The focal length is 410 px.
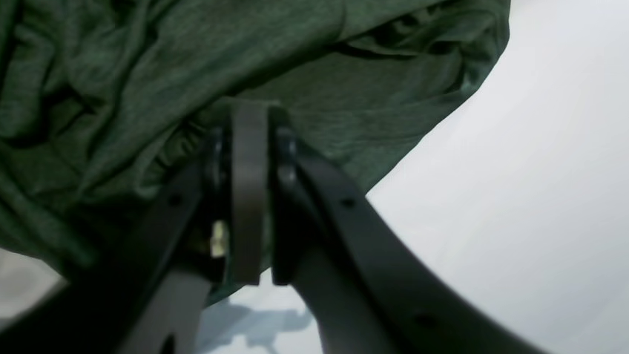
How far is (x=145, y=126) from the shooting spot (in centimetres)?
16.9

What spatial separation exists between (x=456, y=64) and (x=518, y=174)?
0.11 meters

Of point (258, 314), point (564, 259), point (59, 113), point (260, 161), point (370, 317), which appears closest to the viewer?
point (370, 317)

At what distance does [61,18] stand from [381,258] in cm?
16.8

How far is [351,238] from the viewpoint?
72mm

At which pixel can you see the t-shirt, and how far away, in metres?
(94, 30), 0.165 metres

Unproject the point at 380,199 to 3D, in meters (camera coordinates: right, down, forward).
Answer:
(0.039, 0.014, 0.260)

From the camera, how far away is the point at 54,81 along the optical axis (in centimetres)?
15.9

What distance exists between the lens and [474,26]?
0.23 metres

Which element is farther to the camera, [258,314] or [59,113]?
[258,314]

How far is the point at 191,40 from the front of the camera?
0.17 meters

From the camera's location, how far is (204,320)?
22.7cm

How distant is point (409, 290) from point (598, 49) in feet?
1.07

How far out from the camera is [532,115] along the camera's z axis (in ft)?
0.98

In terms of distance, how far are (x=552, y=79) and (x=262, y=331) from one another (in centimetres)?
25.5

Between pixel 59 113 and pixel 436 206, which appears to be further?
pixel 436 206

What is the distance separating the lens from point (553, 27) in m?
0.29

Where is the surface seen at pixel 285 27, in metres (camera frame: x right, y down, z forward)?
(-0.014, -0.069, 0.187)
